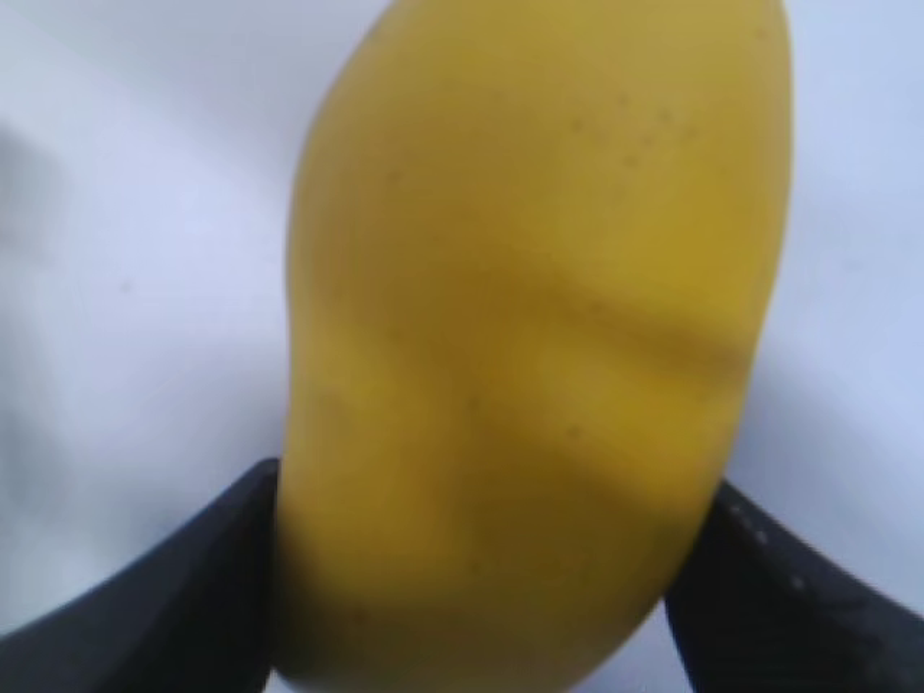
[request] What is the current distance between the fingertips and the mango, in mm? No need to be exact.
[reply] 67
